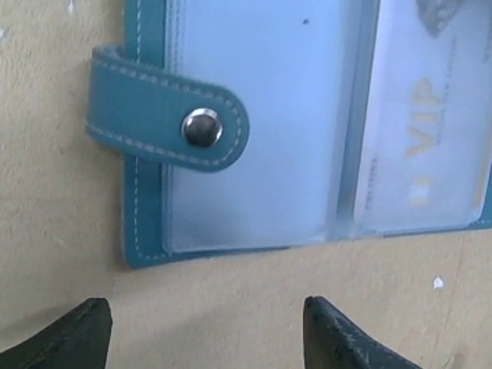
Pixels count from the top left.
Would shifting the pale grey-white credit card at <445, 31> a little to the left in the picture bring it closer to the wallet there?
A: yes B: no
Answer: A
If you average the pixel positions of the pale grey-white credit card at <445, 31> and the wallet, is the result to the right or left of the pale grey-white credit card at <445, 31>?
A: left B: right
Answer: A
